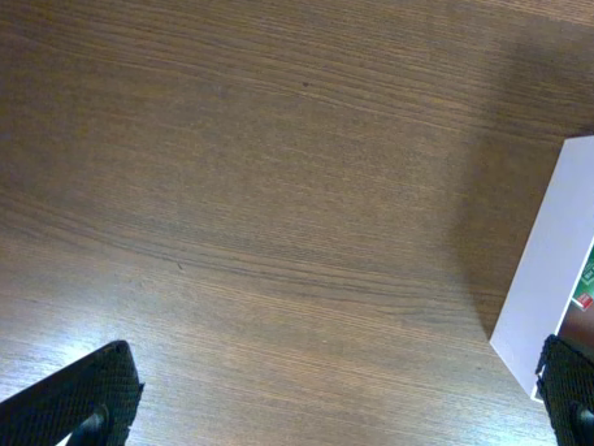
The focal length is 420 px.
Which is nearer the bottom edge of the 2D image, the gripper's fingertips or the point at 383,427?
The point at 383,427
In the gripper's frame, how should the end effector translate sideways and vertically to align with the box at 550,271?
Right by 152 millimeters, down by 103 millimeters
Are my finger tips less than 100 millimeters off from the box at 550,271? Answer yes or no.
No
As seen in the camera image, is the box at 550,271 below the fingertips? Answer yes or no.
No
